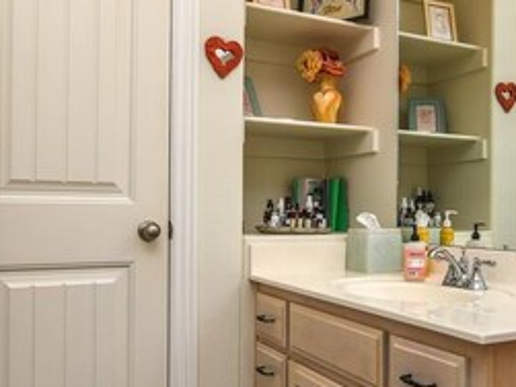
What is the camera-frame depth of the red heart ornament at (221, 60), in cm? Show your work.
Opposite edges: (222, 37), (222, 79)
Real size parallel to the image plane: about 14.8 cm
Size in pixels = 79 - 37 = 42 px
Focal length: about 560 px
Distance = focal length * real size / size in pixels = 560 * 14.8 / 42 = 197.3 cm
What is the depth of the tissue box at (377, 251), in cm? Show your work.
Opposite edges: (345, 251), (402, 251)
Real size parallel to the image plane: about 20.4 cm
Size in pixels = 402 - 345 = 57 px
Distance = focal length * real size / size in pixels = 560 * 20.4 / 57 = 200.4 cm
